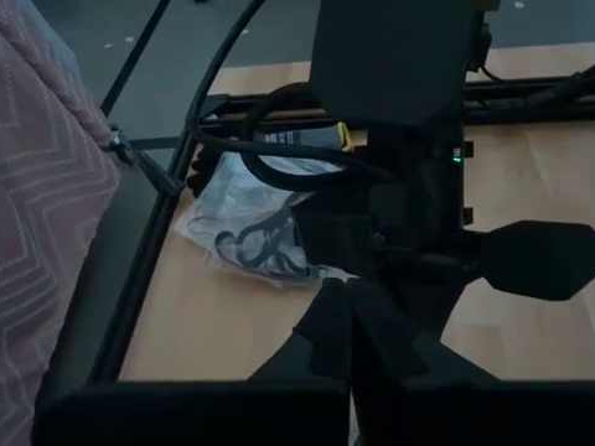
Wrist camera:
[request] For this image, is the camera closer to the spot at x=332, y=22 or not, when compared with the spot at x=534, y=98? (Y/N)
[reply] Y.
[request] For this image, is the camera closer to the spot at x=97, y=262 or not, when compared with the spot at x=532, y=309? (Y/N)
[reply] N.
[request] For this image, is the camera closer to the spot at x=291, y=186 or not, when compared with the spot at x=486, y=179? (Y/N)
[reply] Y.
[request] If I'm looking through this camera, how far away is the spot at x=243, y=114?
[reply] 0.619 m.
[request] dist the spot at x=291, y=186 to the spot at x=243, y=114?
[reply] 0.427 m.
